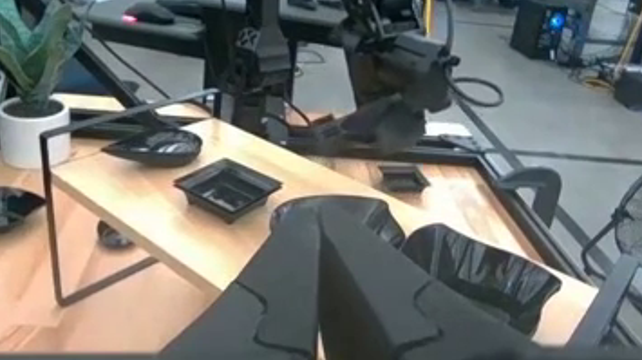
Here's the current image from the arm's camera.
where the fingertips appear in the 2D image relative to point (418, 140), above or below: below
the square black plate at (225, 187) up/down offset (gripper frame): 14.7 cm down
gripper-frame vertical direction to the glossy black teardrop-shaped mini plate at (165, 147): down
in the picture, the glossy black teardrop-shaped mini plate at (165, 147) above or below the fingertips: above
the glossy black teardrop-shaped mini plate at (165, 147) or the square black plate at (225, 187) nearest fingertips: the square black plate
